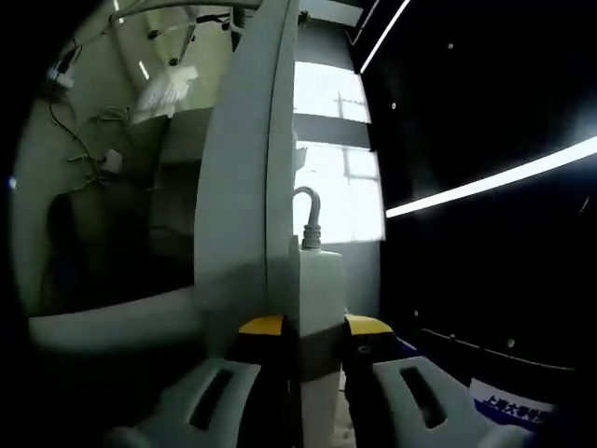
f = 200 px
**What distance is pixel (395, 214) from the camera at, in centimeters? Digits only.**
276.5

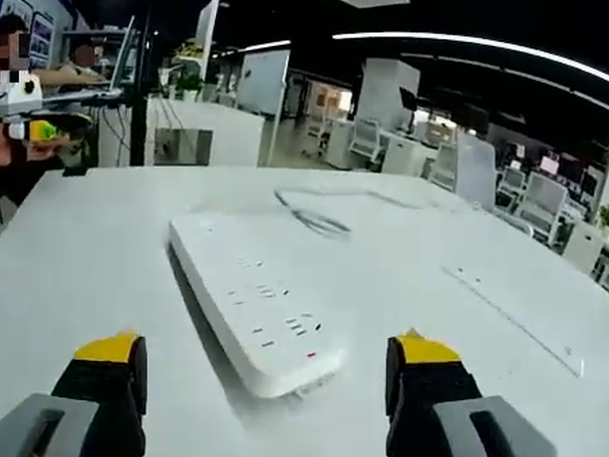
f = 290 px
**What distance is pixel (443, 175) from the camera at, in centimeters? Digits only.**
303.8

